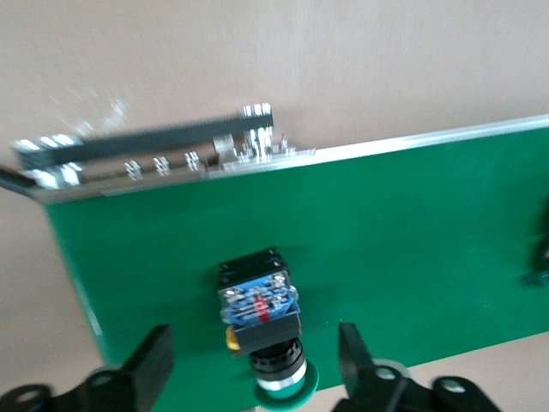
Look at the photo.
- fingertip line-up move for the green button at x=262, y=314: Right 0.3 cm / up 1.0 cm.
